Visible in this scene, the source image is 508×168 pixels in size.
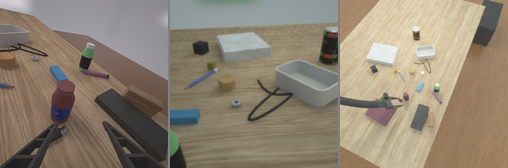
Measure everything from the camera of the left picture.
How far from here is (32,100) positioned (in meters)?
0.206

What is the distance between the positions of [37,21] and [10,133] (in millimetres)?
1112

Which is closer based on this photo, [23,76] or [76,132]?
[76,132]

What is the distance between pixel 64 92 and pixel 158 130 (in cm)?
25.3

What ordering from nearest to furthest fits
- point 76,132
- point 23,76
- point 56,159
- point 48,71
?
point 56,159 → point 76,132 → point 23,76 → point 48,71

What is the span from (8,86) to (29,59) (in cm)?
16.6

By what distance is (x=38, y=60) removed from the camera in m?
0.352

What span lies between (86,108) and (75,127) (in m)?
0.064

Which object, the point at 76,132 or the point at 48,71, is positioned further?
the point at 48,71

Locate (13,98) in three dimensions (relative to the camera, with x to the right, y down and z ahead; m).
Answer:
(-0.163, 0.034, 0.196)

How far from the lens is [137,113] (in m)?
0.247

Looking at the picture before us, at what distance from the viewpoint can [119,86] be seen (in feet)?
1.238

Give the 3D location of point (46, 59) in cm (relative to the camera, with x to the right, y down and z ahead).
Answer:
(-15.9, -10.2, 37.4)

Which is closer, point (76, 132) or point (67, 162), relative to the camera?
point (67, 162)

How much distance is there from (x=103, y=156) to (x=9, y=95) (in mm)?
239

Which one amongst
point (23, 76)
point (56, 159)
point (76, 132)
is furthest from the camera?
point (23, 76)

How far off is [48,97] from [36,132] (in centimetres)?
8.8

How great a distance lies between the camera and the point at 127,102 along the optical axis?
0.886 ft

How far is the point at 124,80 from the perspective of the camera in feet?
7.755

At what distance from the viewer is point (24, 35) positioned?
41.8cm

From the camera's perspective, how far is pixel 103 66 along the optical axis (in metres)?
2.676

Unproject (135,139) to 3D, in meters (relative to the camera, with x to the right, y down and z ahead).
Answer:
(0.118, 0.127, 0.201)

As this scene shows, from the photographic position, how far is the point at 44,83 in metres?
0.263
